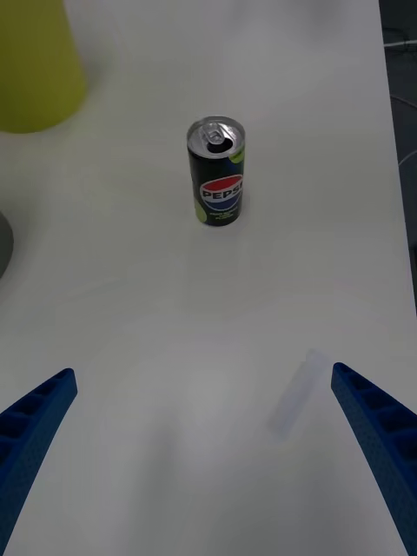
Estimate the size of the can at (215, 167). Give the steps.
Real size ≈ 11.1 cm
Opposite edges: (215, 116), (215, 226)
Apparent size = 226 − 116 = 110 px
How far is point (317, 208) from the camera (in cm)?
38.4
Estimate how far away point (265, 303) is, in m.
0.336
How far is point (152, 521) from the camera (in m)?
0.263
